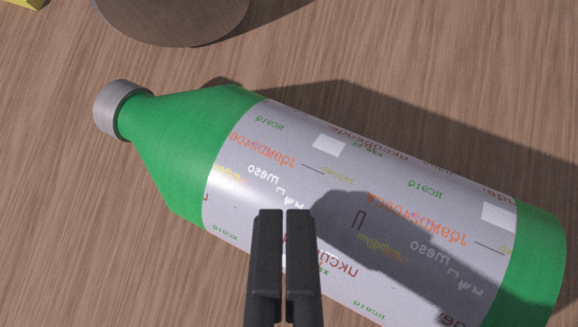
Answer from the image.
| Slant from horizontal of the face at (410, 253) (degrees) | 7 |
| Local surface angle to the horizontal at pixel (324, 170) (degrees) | 13 |
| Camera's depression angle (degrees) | 73 |
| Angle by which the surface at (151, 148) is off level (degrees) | 38 |
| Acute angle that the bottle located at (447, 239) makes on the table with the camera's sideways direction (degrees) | 27 |
